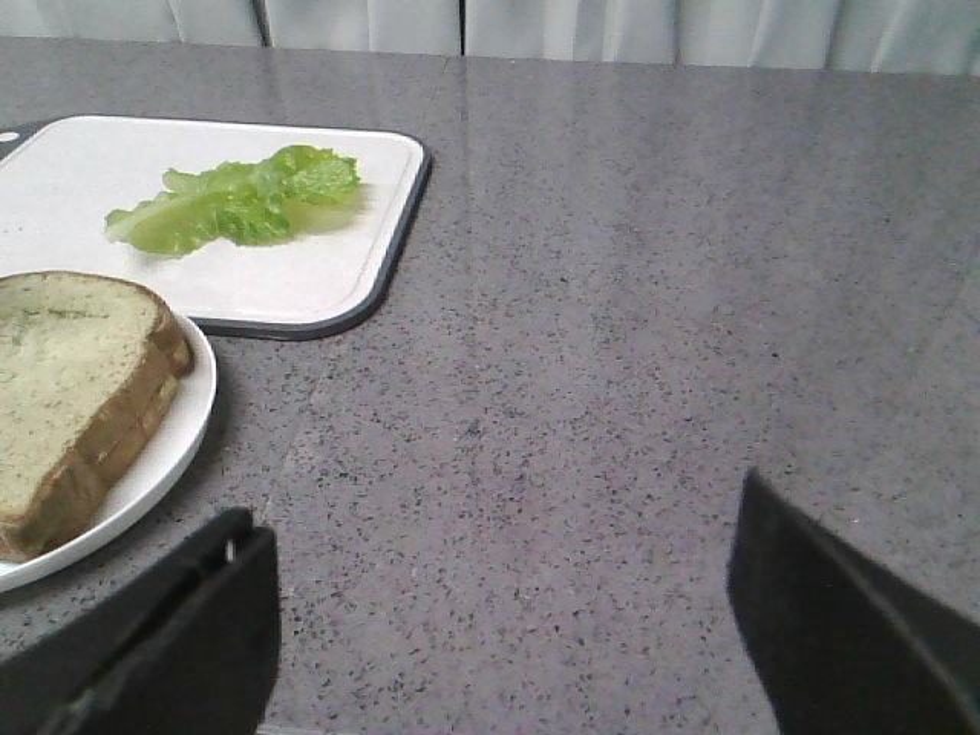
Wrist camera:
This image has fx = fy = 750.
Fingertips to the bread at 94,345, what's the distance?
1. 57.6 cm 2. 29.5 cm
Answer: 2
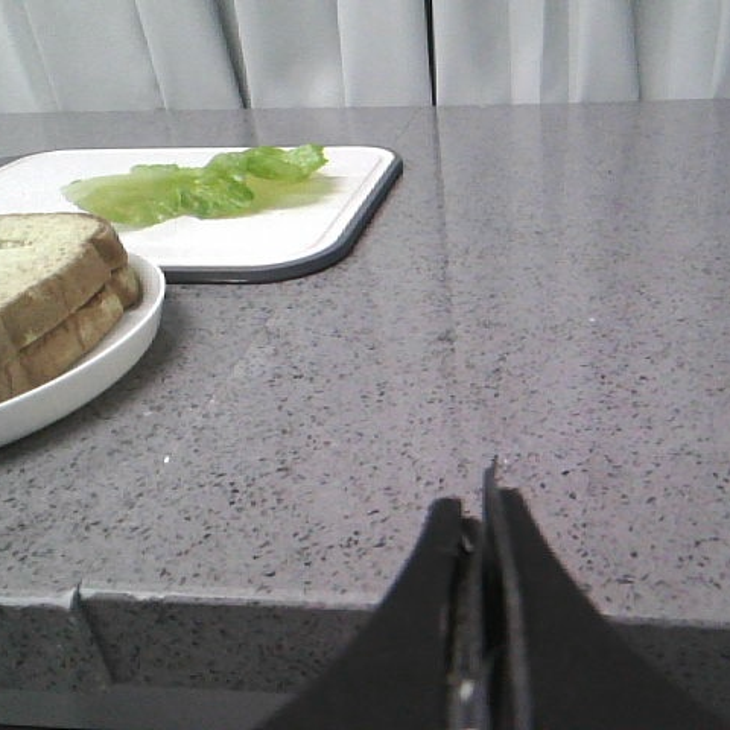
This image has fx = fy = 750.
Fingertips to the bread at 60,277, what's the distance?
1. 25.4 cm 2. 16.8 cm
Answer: 1
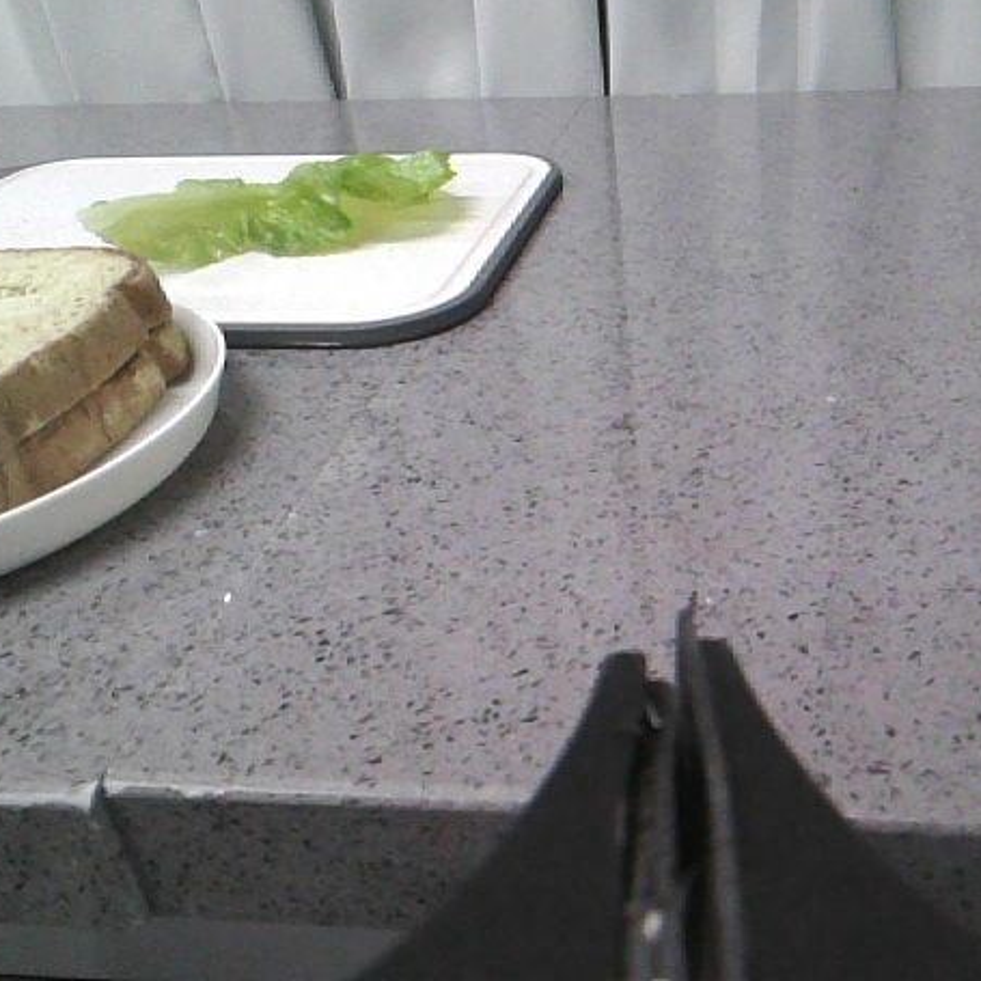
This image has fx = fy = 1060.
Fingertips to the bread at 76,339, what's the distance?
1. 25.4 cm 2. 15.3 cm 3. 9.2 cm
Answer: 1
